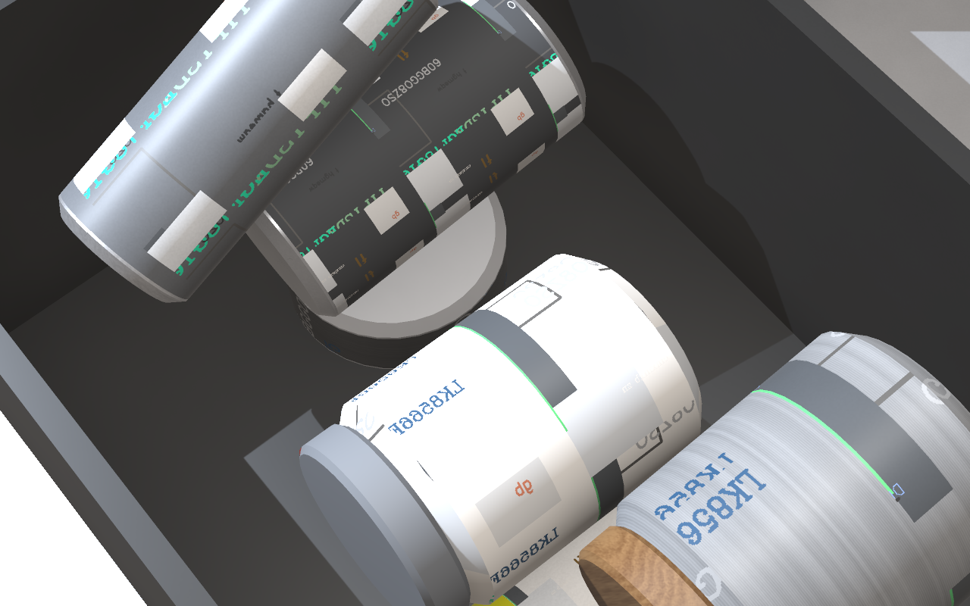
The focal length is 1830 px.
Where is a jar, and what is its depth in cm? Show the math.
Location: (505, 436)
Edges: (349, 552), (667, 325)
Size in pixels = √((667 - 349)² + (552 - 325)²) = 391 px
True size ≈ 12.2 cm
Distance from the camera = focal length × true size / size in pixels = 1830 × 12.2 / 391 = 57.1 cm
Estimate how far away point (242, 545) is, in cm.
66.4
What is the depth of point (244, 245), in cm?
72.1
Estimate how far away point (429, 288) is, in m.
0.671
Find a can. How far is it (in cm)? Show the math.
Location: (421, 149)
Edges: (264, 256), (550, 28)
Size in pixels = √((550 - 264)² + (256 - 28)²) = 366 px
True size ≈ 12.8 cm
Distance from the camera = focal length × true size / size in pixels = 1830 × 12.8 / 366 = 64.0 cm
